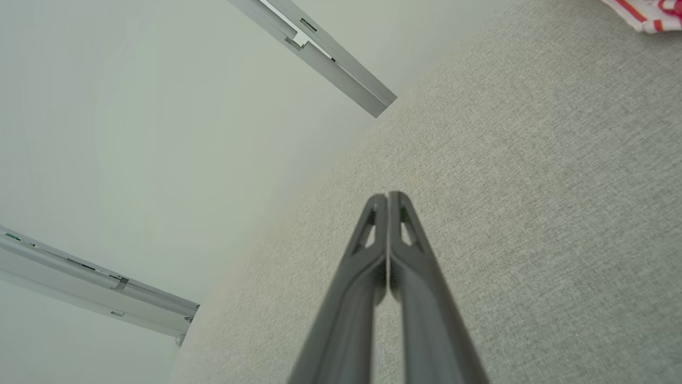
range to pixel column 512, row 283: 17.1 centimeters.
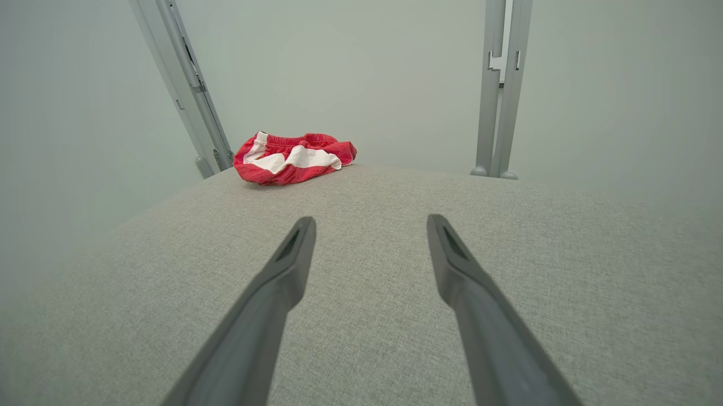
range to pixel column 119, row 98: 85.2 centimeters.
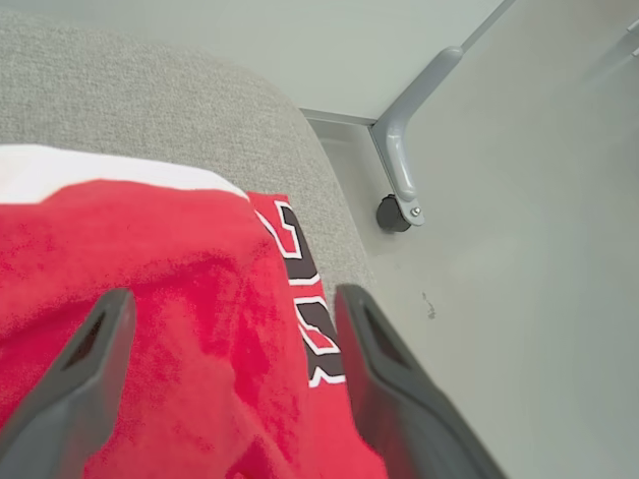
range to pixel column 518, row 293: 123.7 centimeters.
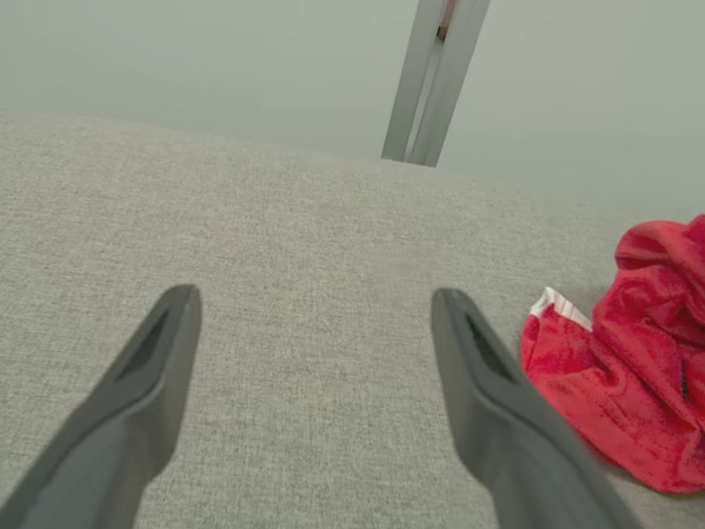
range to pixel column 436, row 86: 75.1 centimeters.
